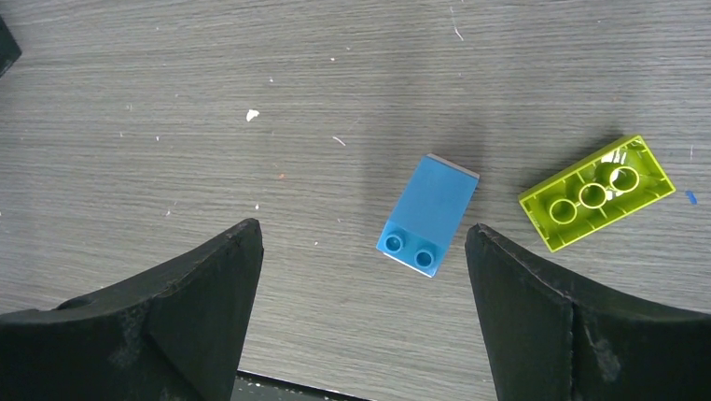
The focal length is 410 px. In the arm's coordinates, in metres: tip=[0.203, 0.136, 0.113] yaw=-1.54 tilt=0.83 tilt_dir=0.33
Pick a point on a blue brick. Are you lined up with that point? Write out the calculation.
Blue brick: at (418, 233)
Going straight down, the gripper lands at: (393, 210)
Gap right in the image ≈ 0.012 m
Gap up in the image ≈ -0.009 m
Image right, in the arm's axes = (cos(yaw), sin(yaw)) = (cos(-1.54), sin(-1.54)) = (0.031, -1.000)
Image up, in the arm's axes = (-sin(yaw), cos(yaw)) = (1.000, 0.031)
Move = gap right · image right + gap up · image up = 0.012 · (0.031, -1.000) + (-0.009) · (1.000, 0.031) = (-0.009, -0.012) m
Goal = tip + move = (0.203, 0.136) + (-0.009, -0.012) = (0.194, 0.124) m
Length of the move = √((-0.009)² + (-0.012)²) = 0.015 m
Lined up (within 0.02 m)? 0.015 < 0.02, so yes
